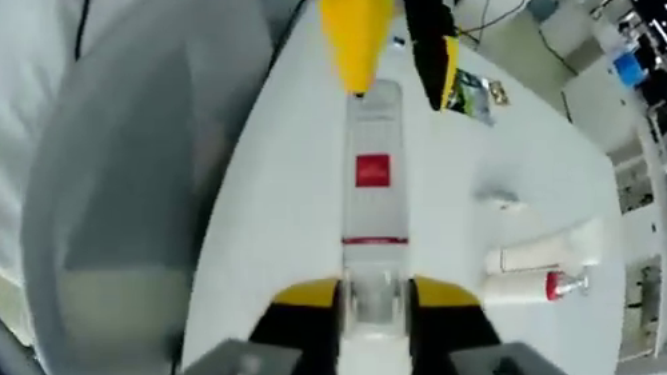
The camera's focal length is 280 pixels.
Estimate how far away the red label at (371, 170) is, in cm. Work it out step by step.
Actual span: about 1.5 cm
Opposite edges: (356, 171), (389, 169)
Span in the image = sqrt((389 - 356)^2 + (171 - 169)^2) = 33 px
Distance = focal length * actual span / span in the image = 280 * 1.5 / 33 = 12.7 cm
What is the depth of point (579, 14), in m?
2.54
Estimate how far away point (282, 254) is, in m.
0.28
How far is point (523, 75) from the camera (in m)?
2.29
